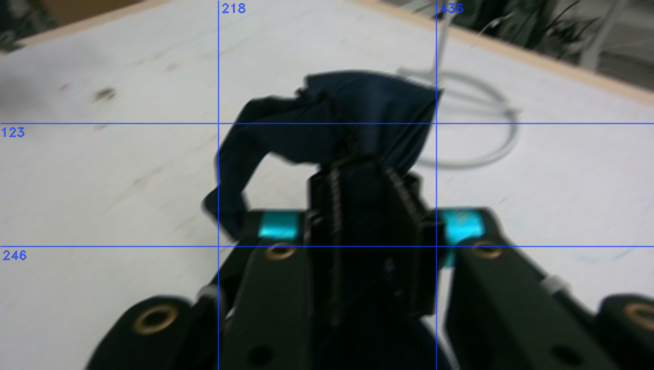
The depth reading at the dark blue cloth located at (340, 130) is 12.1 cm.
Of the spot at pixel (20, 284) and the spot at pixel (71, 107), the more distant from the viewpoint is the spot at pixel (71, 107).
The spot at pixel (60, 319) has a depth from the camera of 18.8 cm.
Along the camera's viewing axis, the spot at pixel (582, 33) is 168.9 cm out.
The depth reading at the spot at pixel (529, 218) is 22.6 cm.
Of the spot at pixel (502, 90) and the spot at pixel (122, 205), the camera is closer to the spot at pixel (122, 205).
